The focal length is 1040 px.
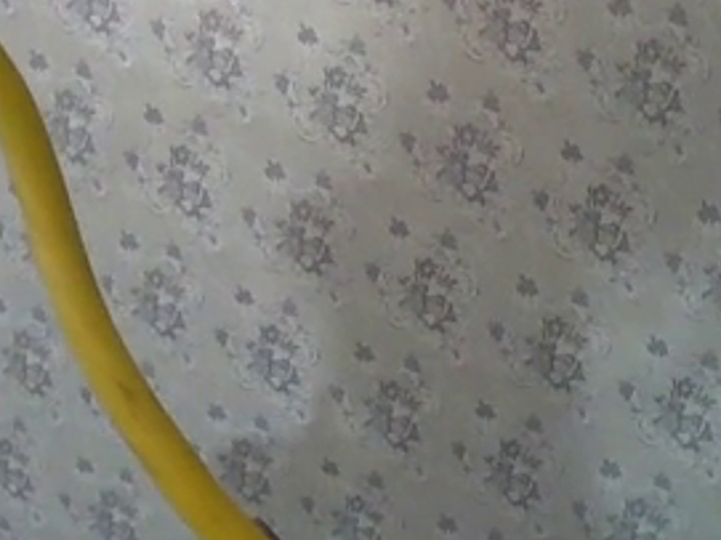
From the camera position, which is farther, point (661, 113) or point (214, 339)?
point (214, 339)

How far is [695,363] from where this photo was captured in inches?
24.35

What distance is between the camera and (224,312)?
2.278 feet

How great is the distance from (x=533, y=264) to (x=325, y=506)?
0.735 feet

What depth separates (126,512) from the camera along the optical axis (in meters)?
0.755

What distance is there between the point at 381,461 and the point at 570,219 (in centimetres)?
20.6

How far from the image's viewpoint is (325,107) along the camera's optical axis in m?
0.642

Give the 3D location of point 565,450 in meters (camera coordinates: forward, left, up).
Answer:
(0.654, -0.131, -0.115)

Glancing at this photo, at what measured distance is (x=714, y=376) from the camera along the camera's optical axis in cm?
61.7

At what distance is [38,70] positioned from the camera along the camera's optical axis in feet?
2.253

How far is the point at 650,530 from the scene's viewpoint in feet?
2.140

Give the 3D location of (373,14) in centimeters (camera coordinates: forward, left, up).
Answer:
(61.9, -0.8, 15.1)

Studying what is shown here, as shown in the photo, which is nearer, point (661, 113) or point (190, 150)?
point (661, 113)

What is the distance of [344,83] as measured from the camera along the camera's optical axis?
0.635 m

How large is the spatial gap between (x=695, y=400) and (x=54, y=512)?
0.464m

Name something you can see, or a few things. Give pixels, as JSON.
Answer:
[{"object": "thin yellow cable", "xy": [105, 349]}]

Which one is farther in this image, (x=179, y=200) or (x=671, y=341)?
(x=179, y=200)

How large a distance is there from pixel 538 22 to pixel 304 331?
0.245 meters
